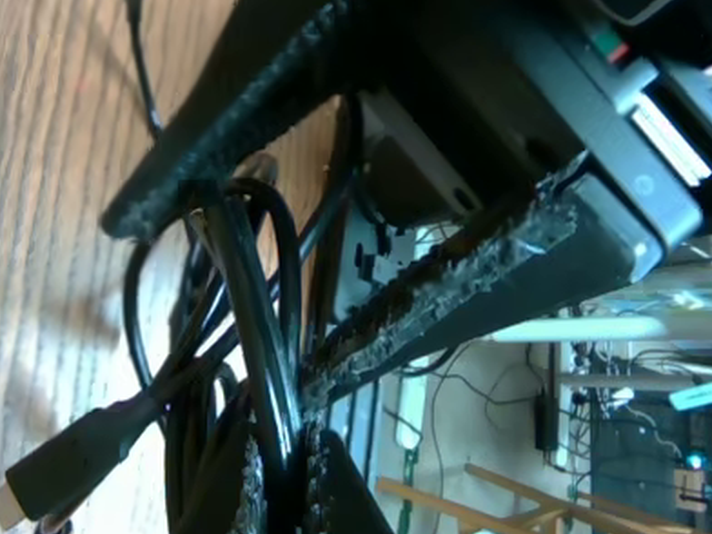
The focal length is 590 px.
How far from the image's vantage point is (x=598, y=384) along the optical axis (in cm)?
248.2

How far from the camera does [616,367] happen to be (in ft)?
8.832

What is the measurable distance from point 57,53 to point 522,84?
0.822 feet

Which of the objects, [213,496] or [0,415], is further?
[0,415]

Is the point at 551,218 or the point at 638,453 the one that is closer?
the point at 551,218

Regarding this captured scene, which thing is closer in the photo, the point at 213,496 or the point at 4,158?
the point at 213,496

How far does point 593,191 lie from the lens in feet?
0.336

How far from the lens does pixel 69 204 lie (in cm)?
26.9

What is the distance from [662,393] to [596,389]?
262mm

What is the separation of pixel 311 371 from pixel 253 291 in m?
0.021

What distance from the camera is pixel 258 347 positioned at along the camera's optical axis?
99 mm

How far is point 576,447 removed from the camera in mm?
2391

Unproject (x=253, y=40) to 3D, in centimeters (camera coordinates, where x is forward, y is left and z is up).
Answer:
(10.8, 1.9, 4.2)

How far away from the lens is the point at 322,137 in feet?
1.307

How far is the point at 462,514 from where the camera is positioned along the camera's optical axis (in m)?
1.511

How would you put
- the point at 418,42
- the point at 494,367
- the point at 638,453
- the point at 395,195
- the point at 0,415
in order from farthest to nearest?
1. the point at 638,453
2. the point at 494,367
3. the point at 395,195
4. the point at 0,415
5. the point at 418,42

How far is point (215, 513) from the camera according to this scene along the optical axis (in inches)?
2.54

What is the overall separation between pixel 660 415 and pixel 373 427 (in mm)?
2529

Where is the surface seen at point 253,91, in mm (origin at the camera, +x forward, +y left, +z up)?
(111, 20, 34)

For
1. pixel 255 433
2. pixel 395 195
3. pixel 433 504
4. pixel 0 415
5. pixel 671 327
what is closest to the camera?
pixel 255 433

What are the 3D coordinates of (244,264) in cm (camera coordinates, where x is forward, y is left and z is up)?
(10.5, 2.0, 0.1)

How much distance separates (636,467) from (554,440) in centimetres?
44.1

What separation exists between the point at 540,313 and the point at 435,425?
5.735 feet
